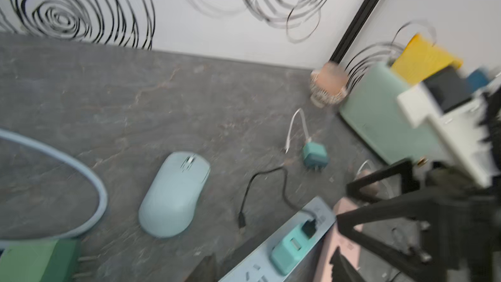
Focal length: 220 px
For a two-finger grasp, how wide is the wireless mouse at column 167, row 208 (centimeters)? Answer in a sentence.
The span of the wireless mouse at column 167, row 208 from edge to edge is 5.5 cm.
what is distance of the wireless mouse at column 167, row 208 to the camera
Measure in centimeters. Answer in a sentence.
Looking through the camera, the wireless mouse at column 167, row 208 is about 24.0 cm away.
